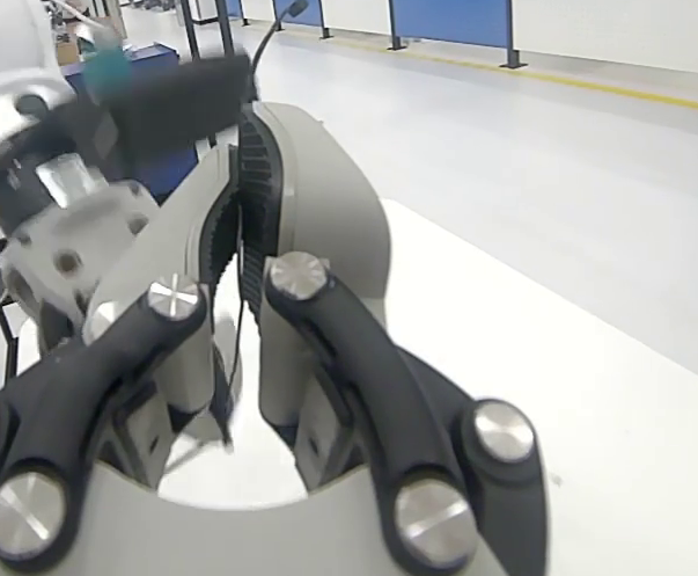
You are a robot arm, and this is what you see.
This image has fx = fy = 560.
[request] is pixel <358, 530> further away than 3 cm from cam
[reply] Yes.
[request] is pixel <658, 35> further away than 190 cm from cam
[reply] Yes.
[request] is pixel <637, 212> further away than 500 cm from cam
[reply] No.
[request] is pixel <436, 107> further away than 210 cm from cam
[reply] Yes.
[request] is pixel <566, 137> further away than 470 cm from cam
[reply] No.
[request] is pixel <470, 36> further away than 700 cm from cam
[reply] No.
